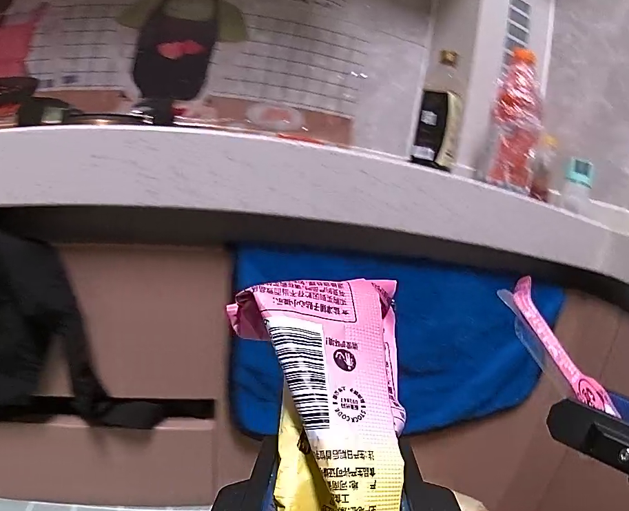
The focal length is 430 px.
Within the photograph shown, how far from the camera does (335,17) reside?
81.9 cm

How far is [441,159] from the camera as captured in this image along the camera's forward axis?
70.1 cm

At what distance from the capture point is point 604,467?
1.173 ft

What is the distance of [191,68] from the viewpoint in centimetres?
76.7

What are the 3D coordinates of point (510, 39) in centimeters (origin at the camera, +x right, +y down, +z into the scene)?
(38.6, -46.6, 72.9)

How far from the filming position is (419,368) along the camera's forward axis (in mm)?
370

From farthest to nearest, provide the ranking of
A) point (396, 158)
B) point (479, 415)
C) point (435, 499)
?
point (396, 158), point (479, 415), point (435, 499)

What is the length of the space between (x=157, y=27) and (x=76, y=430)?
29.63 inches

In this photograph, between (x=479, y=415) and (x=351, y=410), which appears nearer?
(x=351, y=410)

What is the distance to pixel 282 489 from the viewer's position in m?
0.09

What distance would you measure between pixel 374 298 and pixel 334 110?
0.83m

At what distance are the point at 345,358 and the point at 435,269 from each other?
0.28 metres

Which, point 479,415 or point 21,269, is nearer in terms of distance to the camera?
point 21,269

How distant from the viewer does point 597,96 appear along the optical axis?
646 mm

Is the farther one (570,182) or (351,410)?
(570,182)

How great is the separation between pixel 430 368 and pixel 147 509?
303 millimetres

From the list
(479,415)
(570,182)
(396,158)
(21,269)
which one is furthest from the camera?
(396,158)

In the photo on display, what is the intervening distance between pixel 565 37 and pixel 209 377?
3.073ft

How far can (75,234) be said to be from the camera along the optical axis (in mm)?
270

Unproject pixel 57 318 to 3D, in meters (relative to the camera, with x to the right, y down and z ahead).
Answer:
(-0.181, 0.036, 0.256)

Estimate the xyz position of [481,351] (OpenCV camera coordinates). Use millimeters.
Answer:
(167, 91, 390)

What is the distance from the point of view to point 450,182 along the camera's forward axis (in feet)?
1.05

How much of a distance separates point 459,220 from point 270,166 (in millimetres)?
158
